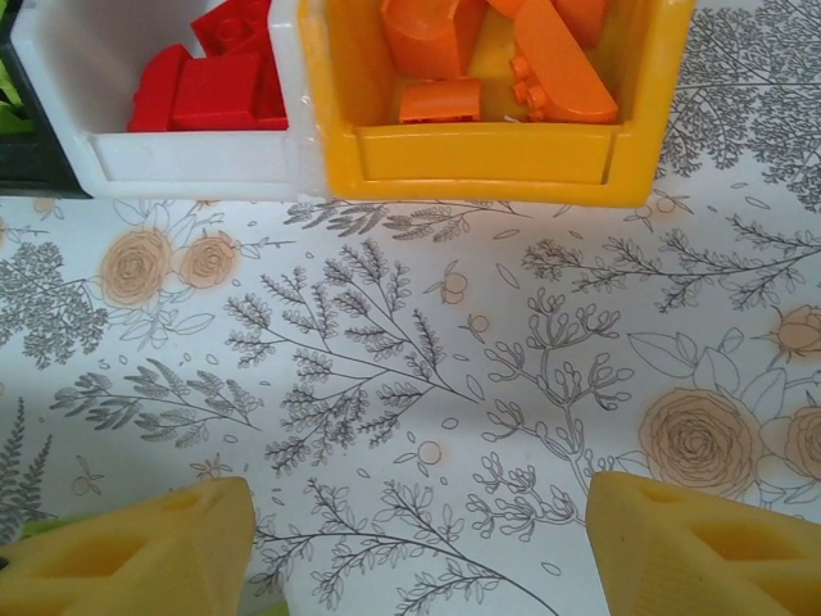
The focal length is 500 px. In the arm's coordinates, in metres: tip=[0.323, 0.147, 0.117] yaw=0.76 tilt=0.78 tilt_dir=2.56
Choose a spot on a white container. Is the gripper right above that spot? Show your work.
White container: pixel (84, 50)
Going straight down, the gripper lands at: (478, 483)
Offset right in the image: about -0.143 m
Offset up in the image: about 0.170 m
Image right, in the arm's axes = (cos(yaw), sin(yaw)) = (cos(0.76), sin(0.76)) = (0.725, 0.689)
Image up, in the arm's axes = (-sin(yaw), cos(yaw)) = (-0.689, 0.725)
Move = offset right * image right + offset up * image up = -0.143 * (0.725, 0.689) + 0.170 * (-0.689, 0.725) = (-0.221, 0.025) m
Goal = tip + move = (0.323, 0.147) + (-0.221, 0.025) = (0.102, 0.172) m
Distance to move = sqrt((-0.221)^2 + 0.025^2) = 0.222 m
Lined up (within 0.02 m)? 0.222 >= 0.02, so no
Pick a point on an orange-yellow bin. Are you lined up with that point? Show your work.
Orange-yellow bin: pixel (380, 159)
Going straight down, the gripper lands at: (478, 483)
Offset right in the image: about -0.024 m
Offset up in the image: about 0.115 m
Image right, in the arm's axes = (cos(yaw), sin(yaw)) = (cos(0.76), sin(0.76)) = (0.725, 0.689)
Image up, in the arm's axes = (-sin(yaw), cos(yaw)) = (-0.689, 0.725)
Move = offset right * image right + offset up * image up = -0.024 * (0.725, 0.689) + 0.115 * (-0.689, 0.725) = (-0.097, 0.067) m
Goal = tip + move = (0.323, 0.147) + (-0.097, 0.067) = (0.226, 0.214) m
Distance to move = sqrt((-0.097)^2 + 0.067^2) = 0.118 m
Lined up (within 0.02 m)? 0.118 >= 0.02, so no
